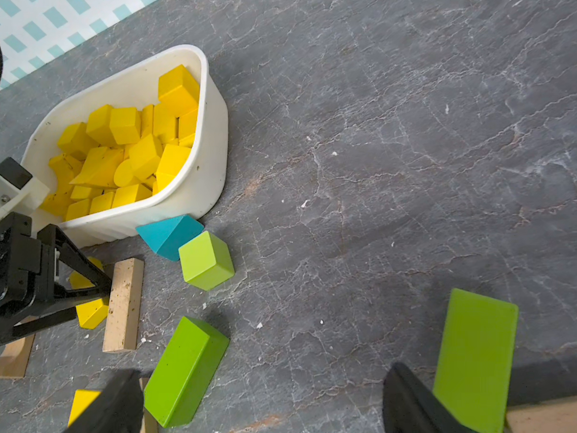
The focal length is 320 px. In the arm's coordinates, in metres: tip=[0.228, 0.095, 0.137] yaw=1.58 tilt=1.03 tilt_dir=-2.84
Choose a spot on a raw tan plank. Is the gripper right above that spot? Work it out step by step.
Raw tan plank: at (120, 338)
Going straight down, the gripper lands at: (349, 398)
Error right in the image: about -0.184 m
Error up in the image: about 0.040 m
Image right, in the arm's axes = (cos(yaw), sin(yaw)) = (cos(1.58), sin(1.58)) = (-0.009, 1.000)
Image up, in the arm's axes = (-sin(yaw), cos(yaw)) = (-1.000, -0.009)
Move = error right * image right + error up * image up = -0.184 * (-0.009, 1.000) + 0.040 * (-1.000, -0.009) = (-0.038, -0.184) m
Goal = tip + move = (0.228, 0.095) + (-0.038, -0.184) = (0.190, -0.089) m
Length of the move = sqrt((-0.038)^2 + (-0.184)^2) = 0.188 m
Lined up (within 0.02 m)? 0.188 >= 0.02, so no
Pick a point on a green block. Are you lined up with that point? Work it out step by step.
Green block: at (481, 324)
Going straight down, the gripper lands at: (349, 398)
Error right in the image: about 0.075 m
Error up in the image: about 0.030 m
Image right, in the arm's axes = (cos(yaw), sin(yaw)) = (cos(1.58), sin(1.58)) = (-0.009, 1.000)
Image up, in the arm's axes = (-sin(yaw), cos(yaw)) = (-1.000, -0.009)
Move = error right * image right + error up * image up = 0.075 * (-0.009, 1.000) + 0.030 * (-1.000, -0.009) = (-0.031, 0.075) m
Goal = tip + move = (0.228, 0.095) + (-0.031, 0.075) = (0.197, 0.170) m
Length of the move = sqrt((-0.031)^2 + 0.075^2) = 0.081 m
Lined up (within 0.02 m)? 0.081 >= 0.02, so no
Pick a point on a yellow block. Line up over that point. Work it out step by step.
Yellow block: at (177, 86)
Going straight down, the gripper lands at: (349, 398)
Error right in the image: about -0.119 m
Error up in the image: about 0.242 m
Image right, in the arm's axes = (cos(yaw), sin(yaw)) = (cos(1.58), sin(1.58)) = (-0.009, 1.000)
Image up, in the arm's axes = (-sin(yaw), cos(yaw)) = (-1.000, -0.009)
Move = error right * image right + error up * image up = -0.119 * (-0.009, 1.000) + 0.242 * (-1.000, -0.009) = (-0.241, -0.121) m
Goal = tip + move = (0.228, 0.095) + (-0.241, -0.121) = (-0.013, -0.026) m
Length of the move = sqrt((-0.241)^2 + (-0.121)^2) = 0.270 m
Lined up already (within 0.02 m)? 0.270 >= 0.02, so no
